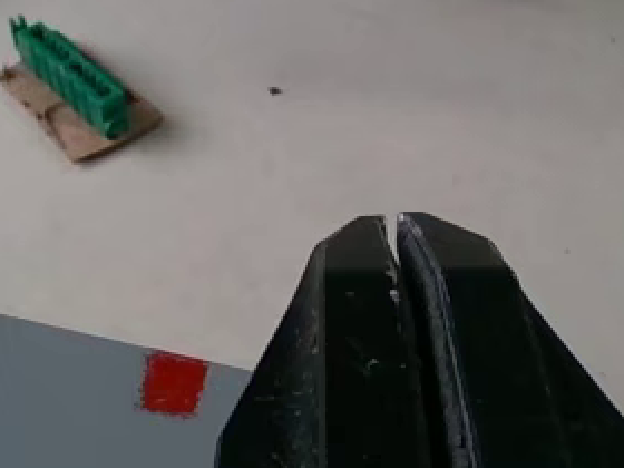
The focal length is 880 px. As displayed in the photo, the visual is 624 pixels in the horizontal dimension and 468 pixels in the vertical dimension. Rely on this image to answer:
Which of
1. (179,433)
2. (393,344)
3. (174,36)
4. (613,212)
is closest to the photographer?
(393,344)

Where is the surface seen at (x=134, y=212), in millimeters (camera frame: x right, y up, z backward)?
(-46, 6, -229)

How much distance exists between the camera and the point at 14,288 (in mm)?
212

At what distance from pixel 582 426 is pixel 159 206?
17.7 cm

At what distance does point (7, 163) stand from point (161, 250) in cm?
5.3

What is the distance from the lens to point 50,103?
0.816ft

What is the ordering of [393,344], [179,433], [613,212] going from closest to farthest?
[393,344] < [179,433] < [613,212]

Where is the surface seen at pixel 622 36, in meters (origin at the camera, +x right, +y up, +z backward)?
(0.106, 0.067, -0.294)

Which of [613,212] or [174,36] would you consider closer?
[613,212]

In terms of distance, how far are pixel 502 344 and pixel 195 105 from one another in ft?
0.65

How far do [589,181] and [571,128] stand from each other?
22 mm

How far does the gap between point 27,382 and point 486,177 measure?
149 millimetres

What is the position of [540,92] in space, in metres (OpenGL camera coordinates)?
(0.071, 0.044, -0.271)

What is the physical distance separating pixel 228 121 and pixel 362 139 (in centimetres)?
3.9

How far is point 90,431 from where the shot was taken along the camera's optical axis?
0.429 ft

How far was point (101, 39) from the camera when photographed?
0.899ft

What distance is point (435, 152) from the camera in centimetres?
25.1

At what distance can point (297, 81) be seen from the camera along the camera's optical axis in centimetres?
26.6

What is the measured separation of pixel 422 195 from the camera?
0.787 ft

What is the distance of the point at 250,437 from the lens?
6.7cm

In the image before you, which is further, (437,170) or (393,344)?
(437,170)

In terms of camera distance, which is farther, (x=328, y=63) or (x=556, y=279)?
(x=328, y=63)

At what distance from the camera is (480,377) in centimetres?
6.7
